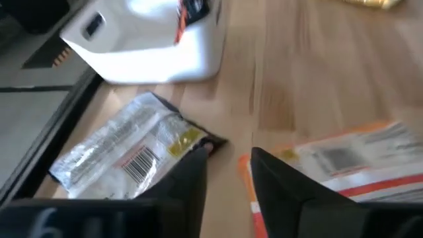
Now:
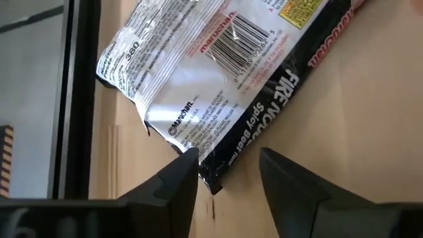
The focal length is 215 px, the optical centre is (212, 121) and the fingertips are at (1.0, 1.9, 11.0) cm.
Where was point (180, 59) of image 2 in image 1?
[108, 168]
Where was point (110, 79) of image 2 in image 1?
[58, 175]
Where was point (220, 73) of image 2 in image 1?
[129, 181]
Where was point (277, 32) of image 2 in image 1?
[164, 159]
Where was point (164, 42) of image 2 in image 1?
[100, 157]
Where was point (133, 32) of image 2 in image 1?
[83, 148]
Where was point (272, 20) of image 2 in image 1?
[162, 152]
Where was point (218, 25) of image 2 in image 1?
[135, 151]
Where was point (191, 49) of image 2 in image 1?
[116, 163]
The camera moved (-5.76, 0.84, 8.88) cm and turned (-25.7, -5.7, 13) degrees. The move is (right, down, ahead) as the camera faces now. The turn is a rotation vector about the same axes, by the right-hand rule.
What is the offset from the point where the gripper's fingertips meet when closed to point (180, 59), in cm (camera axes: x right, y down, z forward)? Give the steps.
In image 1: (108, 168)
Lens distortion: small
Without the rotation = (108, 168) rotated by (25.7, 5.7, -13) degrees = (137, 90)
Shift in x = 137 - 180 = -43 px
Pixels from centre = 137 - 212 = -75 px
Depth = (focal length * move right - pixels from centre * move ahead) / shift = (215 * (-5.76) - (-75) * 8.88) / (-43) = (-1238.4 - (-666)) / (-43) = -572.4 / (-43) = 13.3 cm
Right of the camera = (x - centre x) * depth / focal length = (180 - 212) * 13.3 / 215 = -2.0 cm
Down from the camera = (y - centre y) * depth / focal length = (59 - 121) * 13.3 / 215 = -3.8 cm
From the fingertips = (right, down, depth) - fingertips = (-2.0, -3.8, 13.3) - (1.0, 1.9, 11.0) = (-3.0, -5.7, 2.3) cm
If I closed now, would that point be between the fingertips? no
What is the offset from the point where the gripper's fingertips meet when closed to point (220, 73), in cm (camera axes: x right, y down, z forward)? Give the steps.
In image 1: (129, 181)
Lens distortion: small
Without the rotation = (129, 181) rotated by (25.7, 5.7, -13) degrees = (159, 97)
Shift in x = 159 - 220 = -61 px
Pixels from centre = 159 - 212 = -53 px
Depth = (focal length * move right - pixels from centre * move ahead) / shift = (215 * (-5.76) - (-53) * 8.88) / (-61) = (-1238.4 - (-470.64)) / (-61) = -767.76 / (-61) = 12.6 cm
Right of the camera = (x - centre x) * depth / focal length = (220 - 212) * 12.6 / 215 = 0.5 cm
Down from the camera = (y - centre y) * depth / focal length = (73 - 121) * 12.6 / 215 = -2.8 cm
From the fingertips = (right, down, depth) - fingertips = (0.5, -2.8, 12.6) - (1.0, 1.9, 11.0) = (-0.5, -4.7, 1.6) cm
If I closed now, would that point be between the fingertips? no
